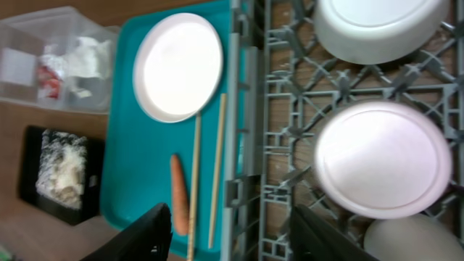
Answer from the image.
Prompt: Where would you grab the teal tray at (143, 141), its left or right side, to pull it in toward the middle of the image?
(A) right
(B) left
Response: (A)

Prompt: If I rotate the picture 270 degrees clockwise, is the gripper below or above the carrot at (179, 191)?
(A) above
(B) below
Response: (A)

